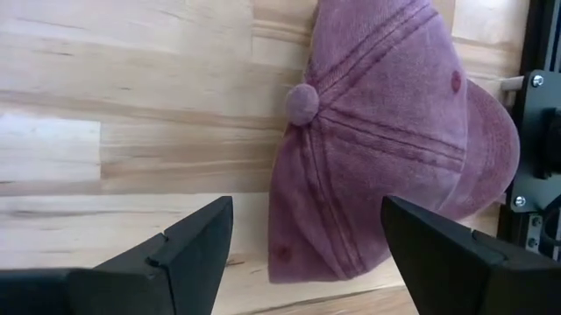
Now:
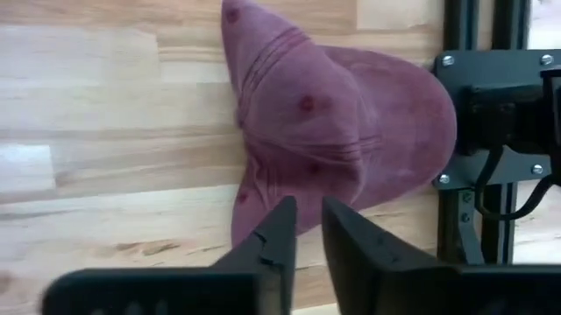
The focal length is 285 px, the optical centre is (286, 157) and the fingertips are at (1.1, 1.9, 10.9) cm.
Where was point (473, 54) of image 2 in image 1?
[558, 77]
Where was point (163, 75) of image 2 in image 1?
[251, 53]
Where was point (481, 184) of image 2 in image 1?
[551, 209]
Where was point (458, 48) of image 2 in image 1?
[543, 69]
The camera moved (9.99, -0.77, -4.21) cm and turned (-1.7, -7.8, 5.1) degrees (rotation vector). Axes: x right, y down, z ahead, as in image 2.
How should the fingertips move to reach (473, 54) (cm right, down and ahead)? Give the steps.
In image 1: (558, 77)
Lens distortion: small
With the camera's turn undone = (558, 77) rotated by (1.7, 7.8, -5.1) degrees = (637, 24)
Shift in x = 637 − 473 = 164 px
Pixels from centre = 637 − 286 = 351 px
Depth = (focal length × move right − pixels from centre × move ahead) / shift = (285 × 9.99 − 351 × (-4.21)) / 164 = (2847.15 − (-1477.71)) / 164 = 4324.86 / 164 = 26.4 cm
Right of the camera ≈ 17.6 cm
Down from the camera ≈ -9.7 cm
From the fingertips = (right, down, depth) − fingertips = (17.6, -9.7, 26.4) − (1.1, 1.9, 10.9) = (16.5, -11.6, 15.5) cm
Between the fingers? no
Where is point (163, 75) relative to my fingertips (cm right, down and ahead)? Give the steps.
In image 1: (251, 53)
Lens distortion: small
With the camera's turn undone = (251, 53) rotated by (1.7, 7.8, -5.1) degrees = (280, 46)
Shift in x = 280 − 163 = 117 px
Pixels from centre = 280 − 286 = -6 px
Depth = (focal length × move right − pixels from centre × move ahead) / shift = (285 × 9.99 − (-6) × (-4.21)) / 117 = (2847.15 − 25.26) / 117 = 2821.89 / 117 = 24.1 cm
Right of the camera = (x − centre x) × depth / focal length = (163 − 286) × 24.1 / 285 = -10.4 cm
Down from the camera = (y − centre y) × depth / focal length = (75 − 157) × 24.1 / 285 = -6.9 cm
From the fingertips = (right, down, depth) − fingertips = (-10.4, -6.9, 24.1) − (1.1, 1.9, 10.9) = (-11.5, -8.8, 13.2) cm
Between the fingers? no
